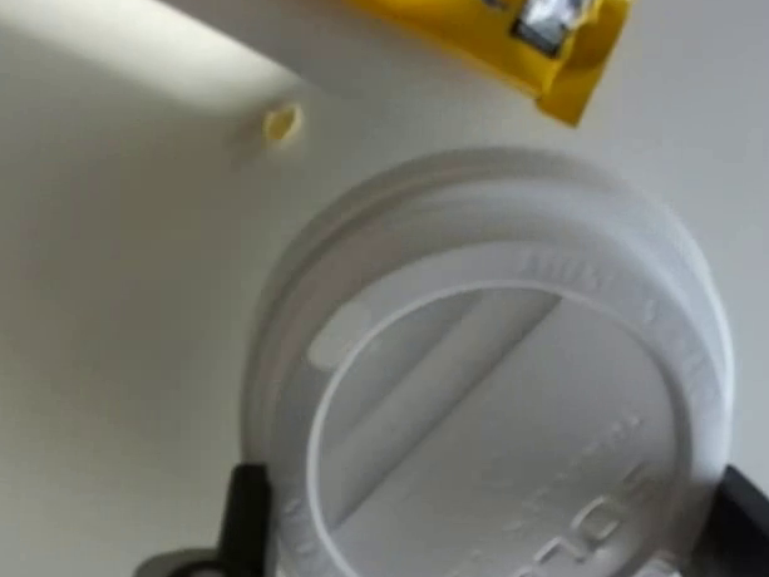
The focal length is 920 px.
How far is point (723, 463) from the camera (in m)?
0.162
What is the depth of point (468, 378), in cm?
15.7
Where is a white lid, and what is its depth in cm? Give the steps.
Position in the image: (496, 435)
Edges: (243, 390), (730, 427)
Size in the image = √((730 - 243)² + (427 - 390)²) = 488 px
True size ≈ 8.5 cm
Depth = focal length · true size / size in the image = 920 · 8.5 / 488 = 16.0 cm
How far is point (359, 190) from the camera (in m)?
0.165
